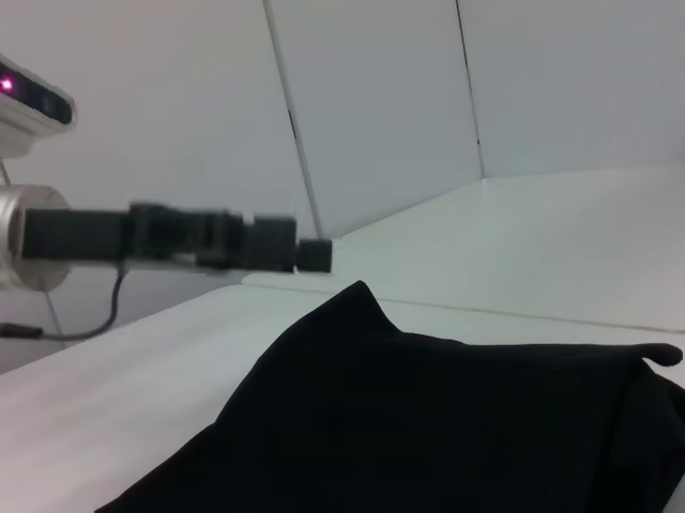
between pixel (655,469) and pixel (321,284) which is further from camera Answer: pixel (321,284)
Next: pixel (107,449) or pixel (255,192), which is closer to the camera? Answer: pixel (107,449)
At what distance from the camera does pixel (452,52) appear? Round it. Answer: approx. 116 centimetres
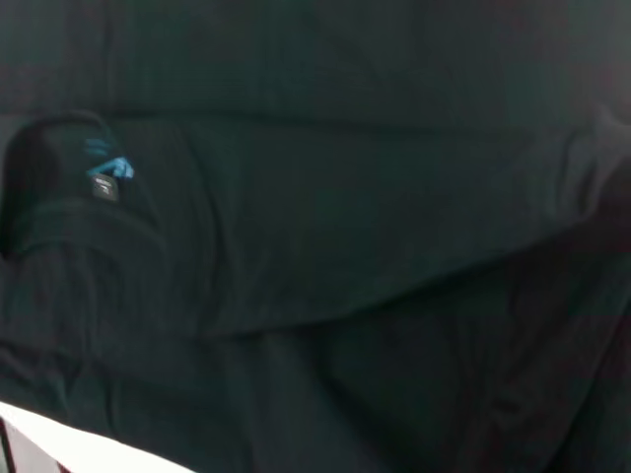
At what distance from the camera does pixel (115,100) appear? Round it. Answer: approx. 34 centimetres
